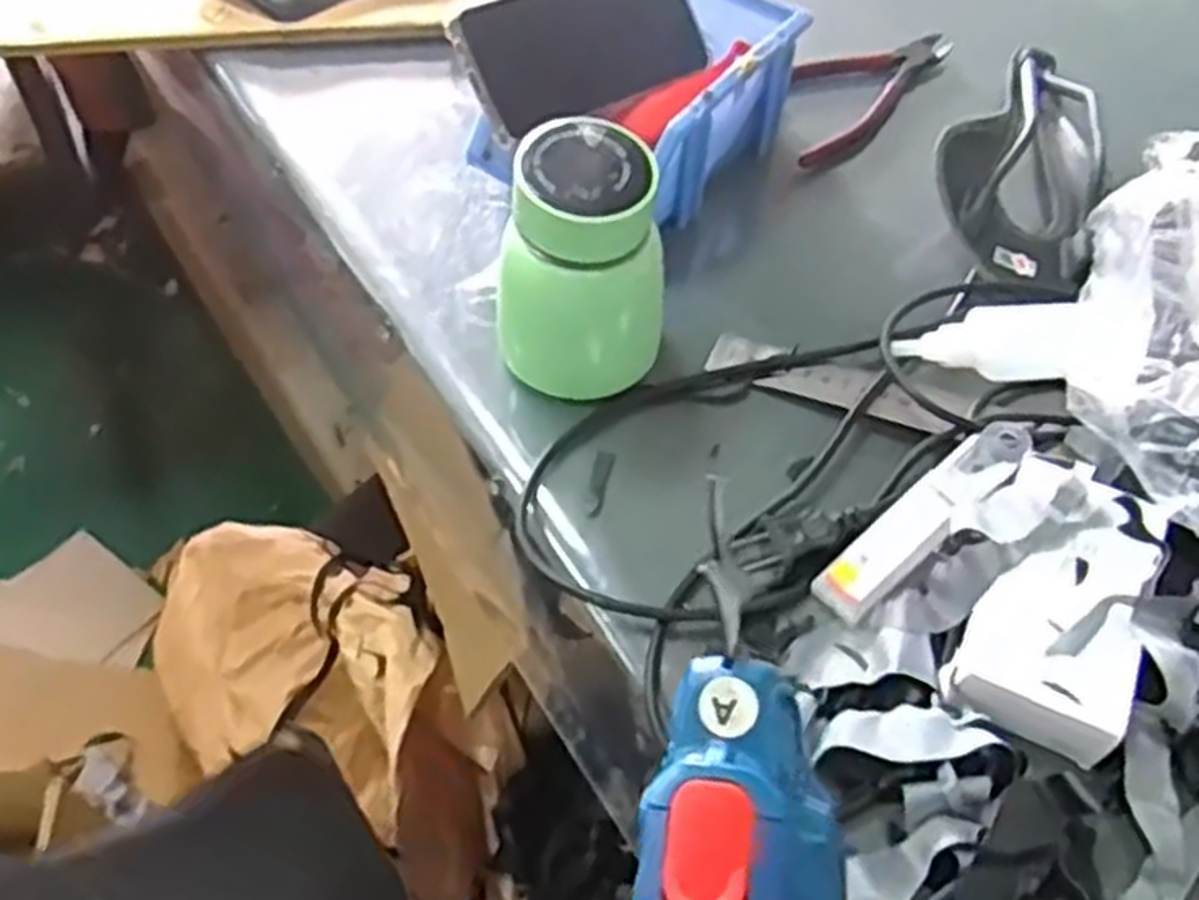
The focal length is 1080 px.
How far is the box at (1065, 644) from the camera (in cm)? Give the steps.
Endpoints: (1135, 501), (1018, 737)
Physical size ≈ 10.9 cm
Size in the image = √((1135 - 1018)² + (737 - 501)²) = 263 px
Depth = focal length × physical size / size in the image = 1080 × 10.9 / 263 = 44.8 cm
